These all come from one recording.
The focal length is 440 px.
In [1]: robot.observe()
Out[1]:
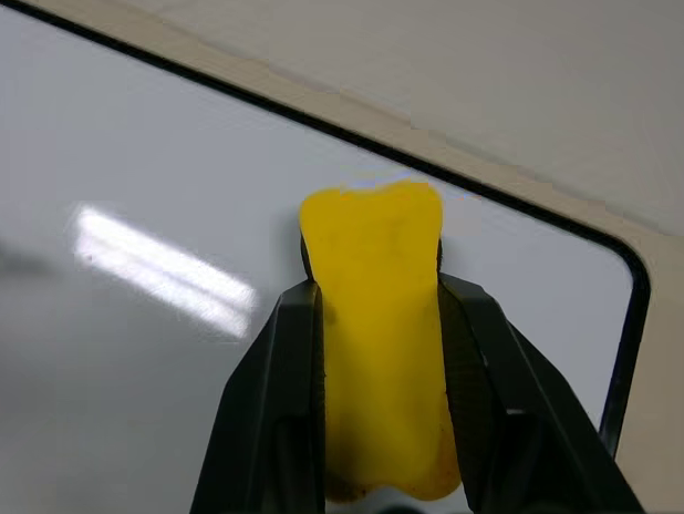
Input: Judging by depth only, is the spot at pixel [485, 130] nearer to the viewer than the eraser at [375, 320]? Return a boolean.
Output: False
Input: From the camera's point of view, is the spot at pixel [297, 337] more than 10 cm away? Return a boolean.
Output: False
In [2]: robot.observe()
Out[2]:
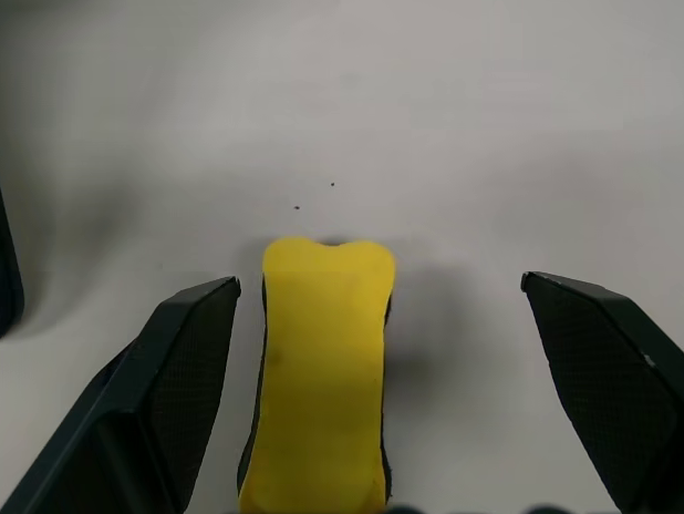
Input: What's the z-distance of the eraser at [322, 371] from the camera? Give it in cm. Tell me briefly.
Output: The scene depth at the eraser at [322, 371] is 10.1 cm.
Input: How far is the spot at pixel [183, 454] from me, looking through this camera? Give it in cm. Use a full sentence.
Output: The picture puts the spot at pixel [183, 454] at a depth of 7.0 cm.
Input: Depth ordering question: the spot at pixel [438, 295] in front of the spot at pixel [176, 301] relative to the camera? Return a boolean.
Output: False
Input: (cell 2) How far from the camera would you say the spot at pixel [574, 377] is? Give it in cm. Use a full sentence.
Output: The range from the camera to the spot at pixel [574, 377] is 8.3 cm.
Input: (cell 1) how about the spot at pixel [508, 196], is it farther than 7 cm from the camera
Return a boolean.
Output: True
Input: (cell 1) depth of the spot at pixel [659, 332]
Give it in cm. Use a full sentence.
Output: Along the camera's viewing axis, the spot at pixel [659, 332] is 11.6 cm out.
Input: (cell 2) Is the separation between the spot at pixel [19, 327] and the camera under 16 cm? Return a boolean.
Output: True
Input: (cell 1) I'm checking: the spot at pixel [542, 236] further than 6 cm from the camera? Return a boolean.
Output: True
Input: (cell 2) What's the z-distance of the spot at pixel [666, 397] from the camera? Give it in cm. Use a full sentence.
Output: In camera coordinates, the spot at pixel [666, 397] has a depth of 6.1 cm.
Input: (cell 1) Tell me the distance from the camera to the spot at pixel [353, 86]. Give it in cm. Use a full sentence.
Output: From where the picture was taken, the spot at pixel [353, 86] is about 14.4 cm away.
